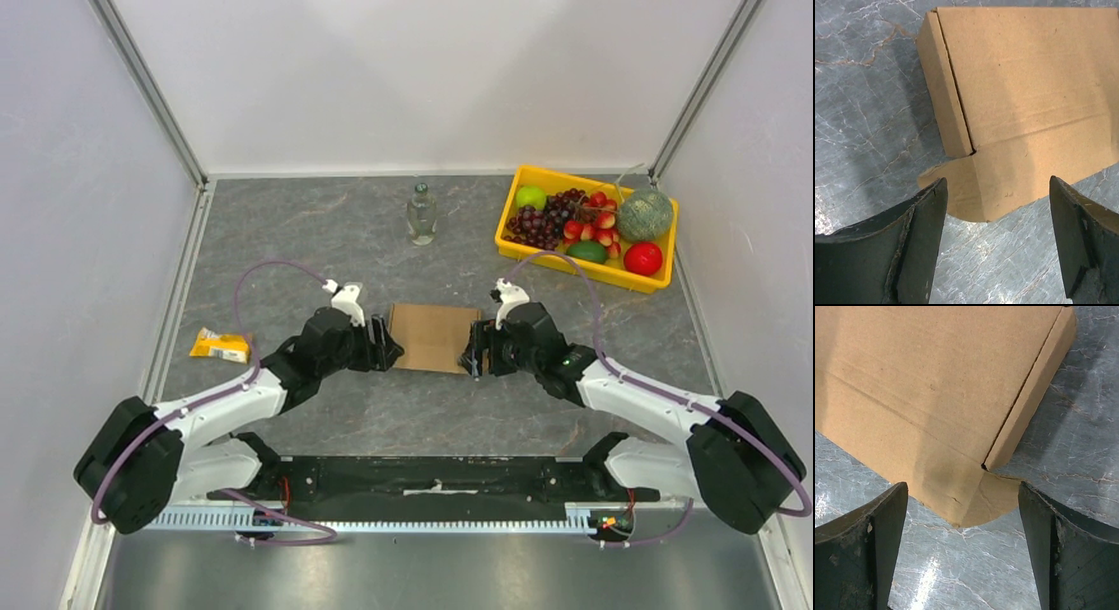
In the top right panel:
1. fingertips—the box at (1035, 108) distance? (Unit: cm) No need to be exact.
7 cm
